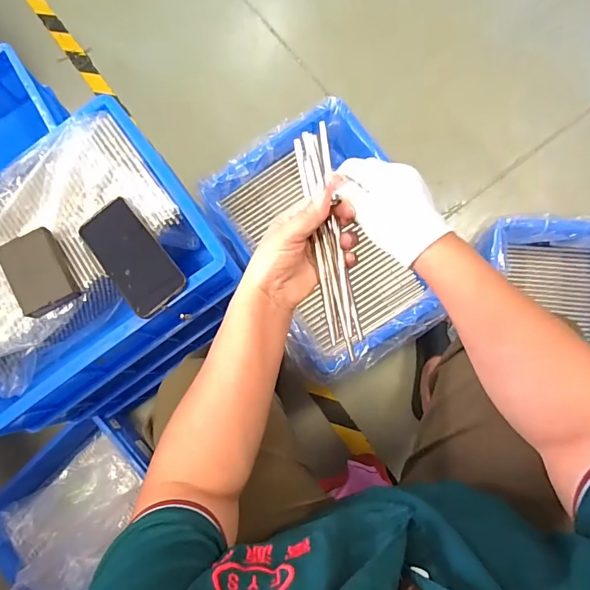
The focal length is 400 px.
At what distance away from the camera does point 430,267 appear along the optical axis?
1.200ft

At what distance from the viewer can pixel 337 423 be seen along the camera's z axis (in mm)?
839

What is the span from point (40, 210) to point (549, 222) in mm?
854

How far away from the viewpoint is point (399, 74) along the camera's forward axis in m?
0.965

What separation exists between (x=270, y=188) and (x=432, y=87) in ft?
1.450

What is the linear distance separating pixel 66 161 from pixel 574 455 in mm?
646

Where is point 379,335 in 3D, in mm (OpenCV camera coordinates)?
(137, 69, 665)

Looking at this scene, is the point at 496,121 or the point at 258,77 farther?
the point at 258,77

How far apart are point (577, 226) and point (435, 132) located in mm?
352

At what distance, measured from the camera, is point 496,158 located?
3.060 ft

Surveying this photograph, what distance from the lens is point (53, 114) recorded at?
27.54 inches

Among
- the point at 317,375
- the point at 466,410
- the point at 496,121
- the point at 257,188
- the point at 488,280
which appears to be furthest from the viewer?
the point at 496,121

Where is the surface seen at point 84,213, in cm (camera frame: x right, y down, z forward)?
(-28.8, -11.0, 53.5)

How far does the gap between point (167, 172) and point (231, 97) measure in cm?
58.1

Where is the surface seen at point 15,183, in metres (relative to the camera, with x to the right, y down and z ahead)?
(-0.366, -0.145, 0.510)

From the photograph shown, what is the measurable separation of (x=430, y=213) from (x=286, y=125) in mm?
459

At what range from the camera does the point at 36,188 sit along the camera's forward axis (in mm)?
534

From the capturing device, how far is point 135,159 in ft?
1.770

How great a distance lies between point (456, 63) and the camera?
2.895 ft

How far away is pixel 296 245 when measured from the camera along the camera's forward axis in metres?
0.375

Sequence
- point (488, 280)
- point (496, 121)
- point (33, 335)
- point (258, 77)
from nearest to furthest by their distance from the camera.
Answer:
point (488, 280) < point (33, 335) < point (496, 121) < point (258, 77)

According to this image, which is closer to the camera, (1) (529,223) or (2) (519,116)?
(1) (529,223)
